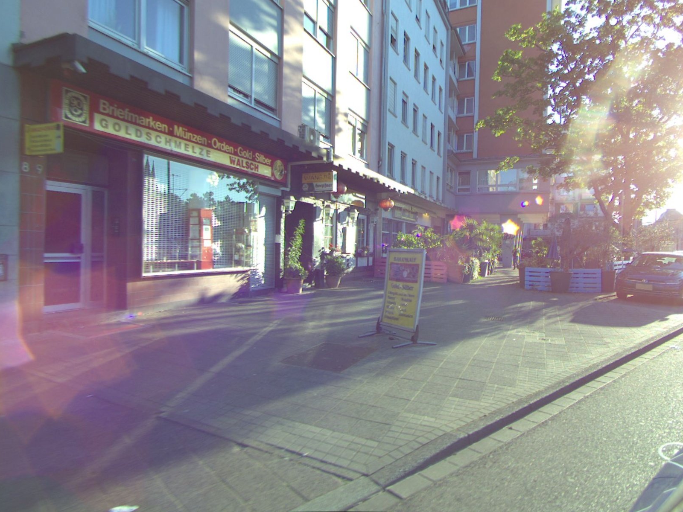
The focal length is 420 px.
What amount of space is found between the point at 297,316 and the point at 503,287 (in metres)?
9.41

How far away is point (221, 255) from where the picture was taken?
12.4 metres

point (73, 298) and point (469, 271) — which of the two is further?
point (469, 271)

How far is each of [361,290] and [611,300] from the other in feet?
22.9

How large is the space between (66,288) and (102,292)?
66 cm

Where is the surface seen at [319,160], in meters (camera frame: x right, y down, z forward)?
(-0.61, -2.52, 11.51)

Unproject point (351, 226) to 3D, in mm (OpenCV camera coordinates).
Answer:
(365, -1054, 15597)

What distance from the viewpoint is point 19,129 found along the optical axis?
5.82 m

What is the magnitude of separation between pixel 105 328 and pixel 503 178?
32201mm

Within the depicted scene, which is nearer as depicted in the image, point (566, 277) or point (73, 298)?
point (73, 298)

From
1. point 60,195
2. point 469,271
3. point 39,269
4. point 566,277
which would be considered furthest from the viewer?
point 469,271

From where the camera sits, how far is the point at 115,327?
21.7 feet

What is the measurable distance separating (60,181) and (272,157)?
505 cm

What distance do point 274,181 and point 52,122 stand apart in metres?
5.81

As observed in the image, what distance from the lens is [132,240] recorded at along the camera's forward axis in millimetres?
7550

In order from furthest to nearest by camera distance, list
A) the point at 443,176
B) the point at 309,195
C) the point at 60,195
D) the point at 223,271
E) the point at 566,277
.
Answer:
the point at 443,176 → the point at 566,277 → the point at 309,195 → the point at 223,271 → the point at 60,195

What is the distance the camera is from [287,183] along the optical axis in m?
11.9

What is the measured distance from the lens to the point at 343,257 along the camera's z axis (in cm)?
1540

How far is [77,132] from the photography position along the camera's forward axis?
645 cm

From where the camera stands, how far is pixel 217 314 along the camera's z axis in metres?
8.03

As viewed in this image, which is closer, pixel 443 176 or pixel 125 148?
pixel 125 148

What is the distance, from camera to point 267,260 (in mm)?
11429

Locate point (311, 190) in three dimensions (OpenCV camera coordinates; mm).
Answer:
(-879, -1859, 12385)
